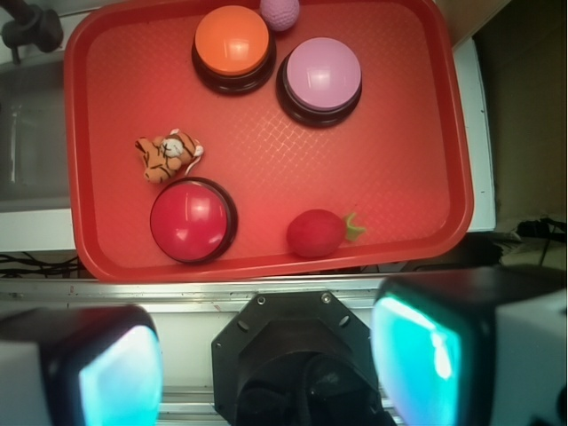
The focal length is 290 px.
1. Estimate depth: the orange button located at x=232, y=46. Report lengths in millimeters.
262
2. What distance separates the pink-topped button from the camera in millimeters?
264
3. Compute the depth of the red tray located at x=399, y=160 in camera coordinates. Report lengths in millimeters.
297
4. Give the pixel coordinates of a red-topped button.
x=193, y=219
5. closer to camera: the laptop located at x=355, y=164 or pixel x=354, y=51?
Not in frame.
